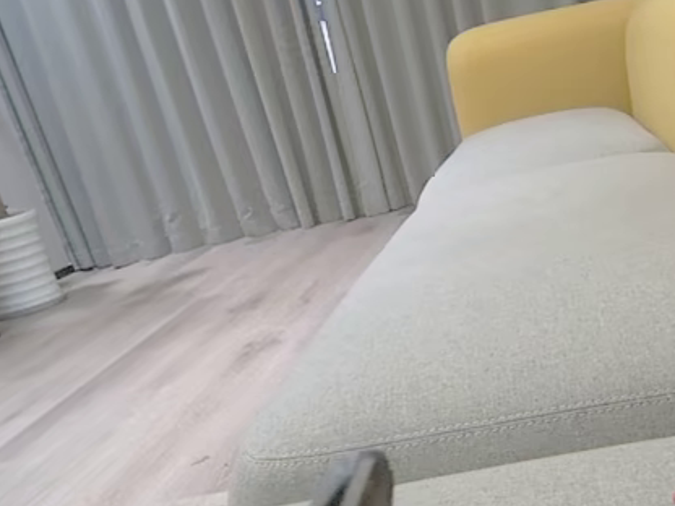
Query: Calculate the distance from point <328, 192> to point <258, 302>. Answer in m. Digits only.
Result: 1.31
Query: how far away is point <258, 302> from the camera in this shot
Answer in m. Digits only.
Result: 2.67
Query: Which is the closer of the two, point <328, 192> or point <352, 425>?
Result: point <352, 425>
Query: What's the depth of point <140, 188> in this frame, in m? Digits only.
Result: 4.09
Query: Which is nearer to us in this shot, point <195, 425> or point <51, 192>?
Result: point <195, 425>
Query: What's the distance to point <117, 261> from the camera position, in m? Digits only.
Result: 4.19
